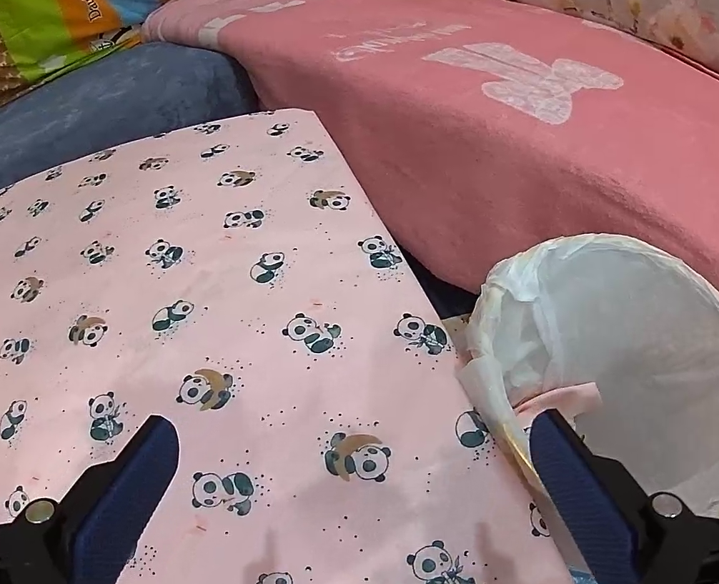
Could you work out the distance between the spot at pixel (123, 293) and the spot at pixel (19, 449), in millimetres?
Somewhere around 145 millimetres.
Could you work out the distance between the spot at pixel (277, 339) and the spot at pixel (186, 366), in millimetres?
Somewhere around 62 millimetres.
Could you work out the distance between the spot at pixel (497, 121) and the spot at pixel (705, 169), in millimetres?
Somewhere around 251 millimetres.
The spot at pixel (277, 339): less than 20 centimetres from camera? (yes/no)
No.
